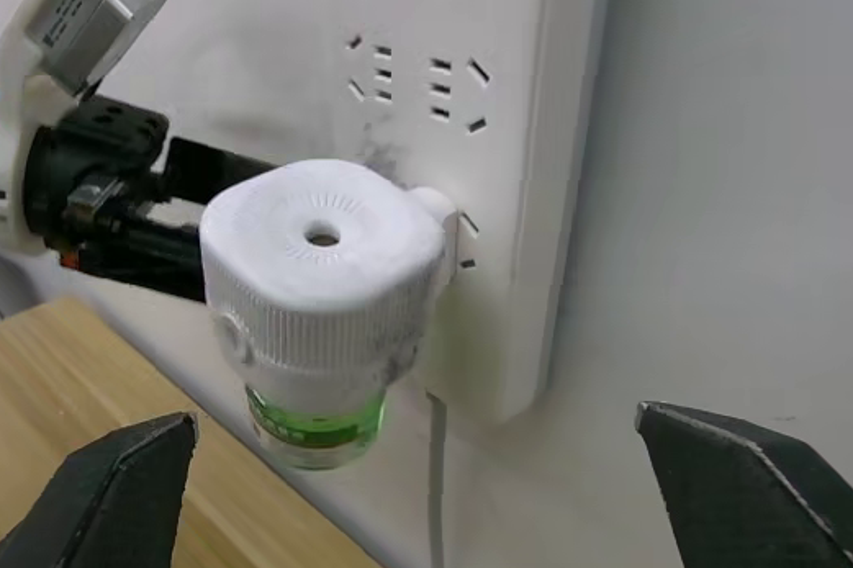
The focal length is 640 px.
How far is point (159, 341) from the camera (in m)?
0.561
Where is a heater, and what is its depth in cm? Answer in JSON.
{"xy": [323, 274], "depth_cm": 14.1}
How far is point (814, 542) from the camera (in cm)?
6.5
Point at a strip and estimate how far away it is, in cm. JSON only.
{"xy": [529, 185], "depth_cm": 16.8}
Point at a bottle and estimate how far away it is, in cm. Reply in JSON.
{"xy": [316, 424], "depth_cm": 17.4}
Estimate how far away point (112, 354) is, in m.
0.558
